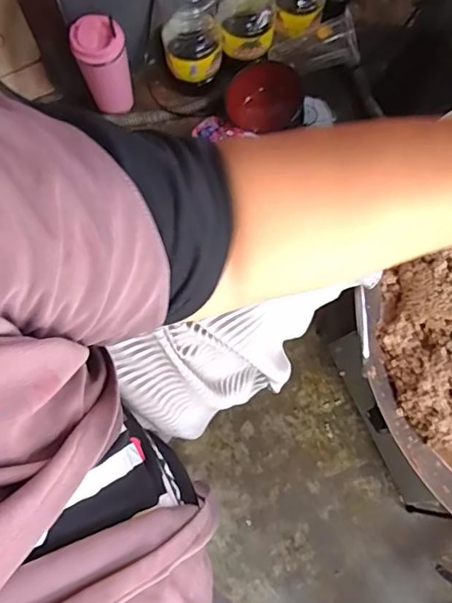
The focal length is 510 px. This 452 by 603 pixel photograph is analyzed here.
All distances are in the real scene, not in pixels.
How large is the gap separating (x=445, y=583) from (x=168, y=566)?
2.263ft

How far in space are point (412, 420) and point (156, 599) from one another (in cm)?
42.4

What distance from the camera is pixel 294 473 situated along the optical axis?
82.8 centimetres

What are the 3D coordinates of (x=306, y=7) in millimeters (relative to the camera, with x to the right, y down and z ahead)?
(143, -520, 917)

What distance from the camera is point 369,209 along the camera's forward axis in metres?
0.28

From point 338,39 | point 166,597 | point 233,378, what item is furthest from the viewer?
point 338,39

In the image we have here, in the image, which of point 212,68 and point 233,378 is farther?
point 212,68

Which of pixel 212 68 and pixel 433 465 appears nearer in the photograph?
pixel 433 465

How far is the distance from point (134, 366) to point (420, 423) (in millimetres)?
387

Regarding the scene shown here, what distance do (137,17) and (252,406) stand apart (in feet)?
2.24

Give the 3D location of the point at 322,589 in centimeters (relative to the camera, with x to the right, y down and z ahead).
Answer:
(14.8, 44.2, 78.0)

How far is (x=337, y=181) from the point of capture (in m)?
0.28

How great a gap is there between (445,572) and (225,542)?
34.6 cm

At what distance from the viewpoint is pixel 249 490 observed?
0.82 metres

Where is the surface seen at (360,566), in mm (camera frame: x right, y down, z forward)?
(211, 415, 796)

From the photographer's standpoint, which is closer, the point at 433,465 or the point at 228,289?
the point at 228,289

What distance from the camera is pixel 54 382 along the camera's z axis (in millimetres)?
207

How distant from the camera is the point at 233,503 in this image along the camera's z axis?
81.3 cm

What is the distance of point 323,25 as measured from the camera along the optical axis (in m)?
0.93

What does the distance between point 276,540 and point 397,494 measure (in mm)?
207

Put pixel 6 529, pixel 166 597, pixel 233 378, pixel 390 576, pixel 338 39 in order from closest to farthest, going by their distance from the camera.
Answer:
pixel 6 529, pixel 166 597, pixel 233 378, pixel 390 576, pixel 338 39

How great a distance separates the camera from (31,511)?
0.18 metres

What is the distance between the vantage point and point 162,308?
0.26 m
